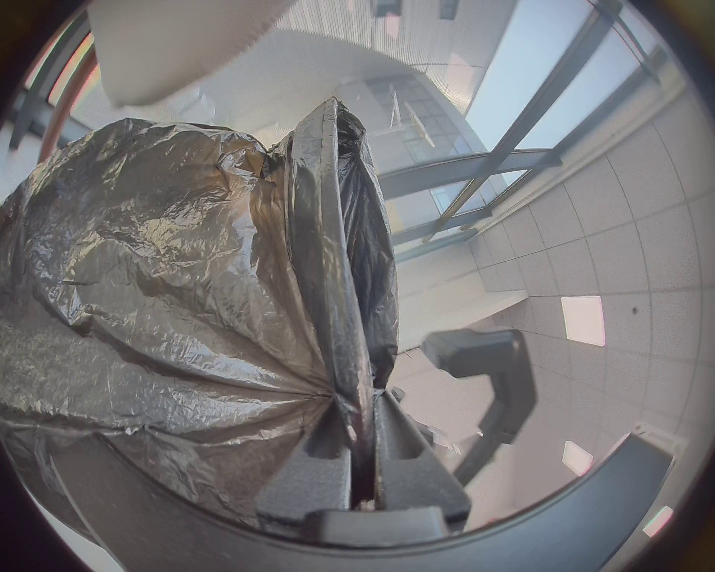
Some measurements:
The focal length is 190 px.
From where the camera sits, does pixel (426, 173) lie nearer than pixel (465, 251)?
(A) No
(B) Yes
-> B
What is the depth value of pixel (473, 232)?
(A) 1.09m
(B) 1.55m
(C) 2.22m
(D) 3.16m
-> D
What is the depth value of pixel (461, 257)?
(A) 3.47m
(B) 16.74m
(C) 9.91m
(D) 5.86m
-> A
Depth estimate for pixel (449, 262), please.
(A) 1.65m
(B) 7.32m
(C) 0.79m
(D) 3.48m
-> D
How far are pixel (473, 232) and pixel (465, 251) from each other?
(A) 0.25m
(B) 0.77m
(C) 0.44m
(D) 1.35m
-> C
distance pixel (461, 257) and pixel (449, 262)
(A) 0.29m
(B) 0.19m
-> A
